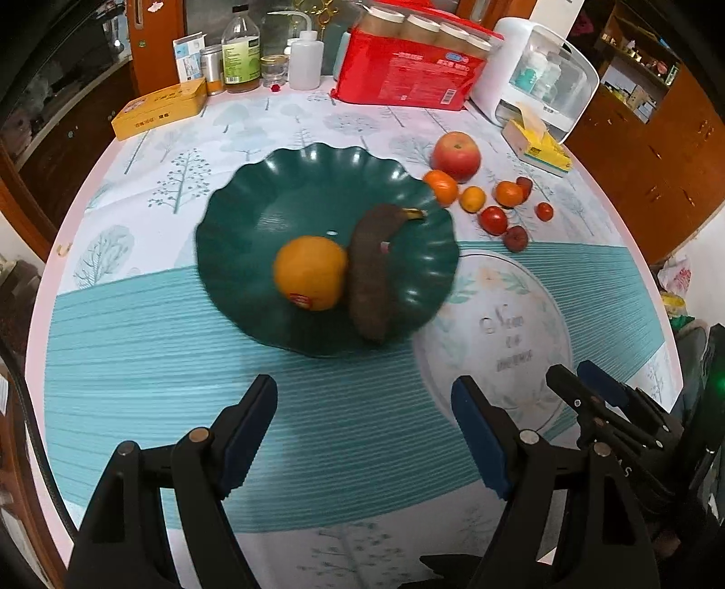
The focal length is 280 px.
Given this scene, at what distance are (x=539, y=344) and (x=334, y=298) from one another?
218 mm

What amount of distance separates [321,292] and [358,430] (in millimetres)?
104

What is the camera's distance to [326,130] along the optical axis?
344mm

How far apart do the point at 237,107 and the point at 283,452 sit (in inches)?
20.17

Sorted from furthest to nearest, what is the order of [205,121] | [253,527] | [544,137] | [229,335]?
[544,137]
[205,121]
[229,335]
[253,527]

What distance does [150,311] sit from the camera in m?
0.198

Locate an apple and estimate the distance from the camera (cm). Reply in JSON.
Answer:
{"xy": [456, 155], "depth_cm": 29.3}

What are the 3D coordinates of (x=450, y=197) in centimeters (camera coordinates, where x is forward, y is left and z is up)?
(27.9, -9.8, 12.1)

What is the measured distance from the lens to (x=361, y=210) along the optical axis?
27.3cm

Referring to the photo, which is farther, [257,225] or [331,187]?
[331,187]

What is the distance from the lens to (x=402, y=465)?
18.4cm

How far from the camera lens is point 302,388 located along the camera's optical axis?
198mm

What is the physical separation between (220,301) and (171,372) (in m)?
0.075

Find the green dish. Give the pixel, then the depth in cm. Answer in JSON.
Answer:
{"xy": [254, 218], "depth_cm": 24.8}

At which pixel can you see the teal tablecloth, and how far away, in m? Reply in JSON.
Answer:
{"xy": [136, 345], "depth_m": 0.183}

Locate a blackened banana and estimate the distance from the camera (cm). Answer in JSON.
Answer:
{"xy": [373, 272], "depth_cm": 20.4}

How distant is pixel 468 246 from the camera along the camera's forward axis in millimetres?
286

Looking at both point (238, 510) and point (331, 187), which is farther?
point (331, 187)

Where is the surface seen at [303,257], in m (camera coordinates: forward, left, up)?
(0.184, 0.039, 0.034)

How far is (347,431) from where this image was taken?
19.0 cm

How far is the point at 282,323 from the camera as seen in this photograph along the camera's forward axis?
0.198 meters
